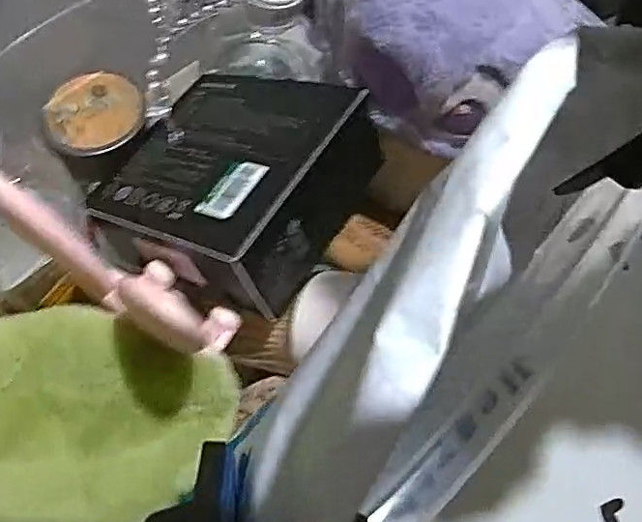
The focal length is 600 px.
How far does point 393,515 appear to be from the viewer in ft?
0.470

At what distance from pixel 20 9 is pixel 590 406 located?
0.442m

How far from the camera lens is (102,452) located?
160 mm

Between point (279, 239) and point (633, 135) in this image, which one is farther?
point (279, 239)

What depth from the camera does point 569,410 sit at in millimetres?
403

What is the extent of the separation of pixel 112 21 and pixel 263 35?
7.8cm

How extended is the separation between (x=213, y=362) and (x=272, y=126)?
0.369 ft

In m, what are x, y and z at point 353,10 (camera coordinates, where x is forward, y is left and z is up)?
(0.233, -0.015, 0.105)

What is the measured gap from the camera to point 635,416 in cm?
41.1

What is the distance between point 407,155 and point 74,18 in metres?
0.172

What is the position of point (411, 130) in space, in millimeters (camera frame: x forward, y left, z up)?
(253, -40, 57)

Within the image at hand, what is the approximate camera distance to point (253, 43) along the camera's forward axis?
0.299 metres

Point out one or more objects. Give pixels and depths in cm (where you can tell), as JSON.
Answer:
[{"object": "flat silver foil pouch", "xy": [412, 269]}, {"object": "black box", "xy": [248, 162], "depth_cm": 24.0}, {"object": "white table", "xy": [596, 491], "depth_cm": 38.1}, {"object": "green plush", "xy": [25, 423], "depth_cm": 15.2}, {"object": "pink comb", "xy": [83, 249], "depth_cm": 15.7}]

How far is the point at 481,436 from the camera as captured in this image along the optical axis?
0.146 metres

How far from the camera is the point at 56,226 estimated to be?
14.9 cm

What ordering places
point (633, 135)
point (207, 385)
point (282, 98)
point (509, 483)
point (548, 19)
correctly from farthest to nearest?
point (509, 483) > point (282, 98) > point (548, 19) > point (207, 385) > point (633, 135)

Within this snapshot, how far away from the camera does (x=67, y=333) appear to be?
164mm
